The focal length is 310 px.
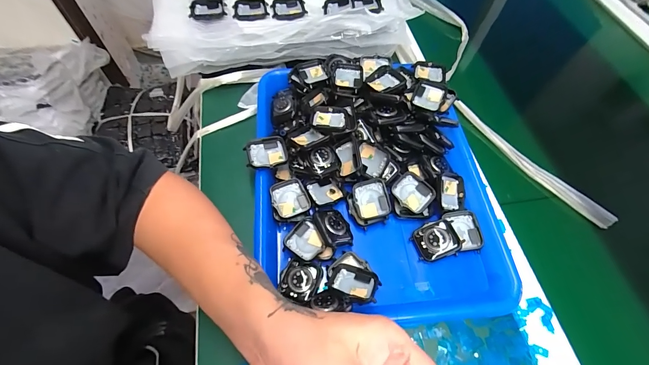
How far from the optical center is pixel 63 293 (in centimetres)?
26.0

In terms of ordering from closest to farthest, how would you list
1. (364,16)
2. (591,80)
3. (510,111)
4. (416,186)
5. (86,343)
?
(86,343) → (416,186) → (364,16) → (591,80) → (510,111)

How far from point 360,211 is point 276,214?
3.60 inches

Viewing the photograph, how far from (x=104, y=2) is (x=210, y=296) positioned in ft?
5.199

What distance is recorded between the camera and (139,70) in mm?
1475

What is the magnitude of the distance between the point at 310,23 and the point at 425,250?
31.4 cm

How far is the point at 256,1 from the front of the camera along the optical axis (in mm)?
444

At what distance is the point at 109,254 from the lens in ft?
1.009

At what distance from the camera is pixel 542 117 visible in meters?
2.022

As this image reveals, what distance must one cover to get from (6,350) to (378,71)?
43.1 cm

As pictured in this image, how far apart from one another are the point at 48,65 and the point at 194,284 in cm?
102.1

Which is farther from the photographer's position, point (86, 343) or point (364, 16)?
point (364, 16)

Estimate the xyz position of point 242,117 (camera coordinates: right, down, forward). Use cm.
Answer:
(-11.0, -8.7, 42.5)

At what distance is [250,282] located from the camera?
0.229 m

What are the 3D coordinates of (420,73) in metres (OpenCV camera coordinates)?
(0.132, -0.150, 0.433)

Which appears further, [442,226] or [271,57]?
[271,57]

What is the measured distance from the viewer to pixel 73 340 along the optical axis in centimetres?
26.5

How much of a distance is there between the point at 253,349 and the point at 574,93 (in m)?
2.318

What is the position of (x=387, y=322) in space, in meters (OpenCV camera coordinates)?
(0.044, 0.096, 0.216)

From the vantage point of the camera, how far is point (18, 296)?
23.2cm

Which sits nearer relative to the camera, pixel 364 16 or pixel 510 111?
pixel 364 16

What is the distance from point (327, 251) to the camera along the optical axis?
321 mm

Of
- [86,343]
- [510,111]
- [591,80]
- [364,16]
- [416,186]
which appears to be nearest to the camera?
[86,343]
